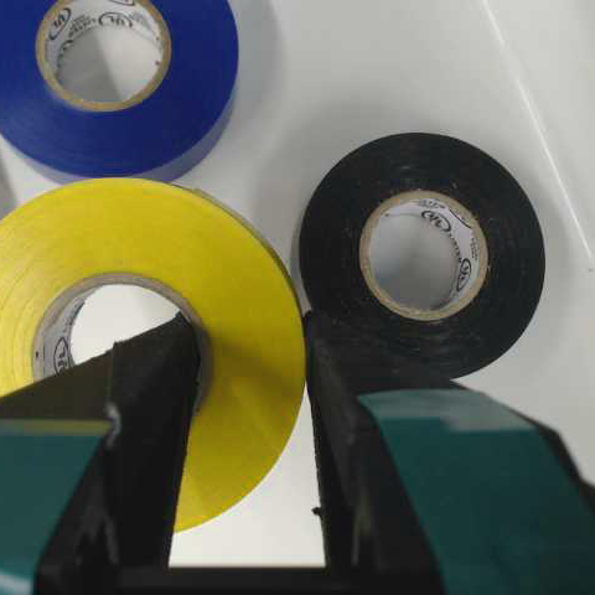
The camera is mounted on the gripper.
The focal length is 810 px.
How wide does the hand have to open to take the black tape near (332,247)?
Answer: 6.9 cm
Please report the distance between the lens and the yellow tape near (246,285).
Answer: 14.1 cm
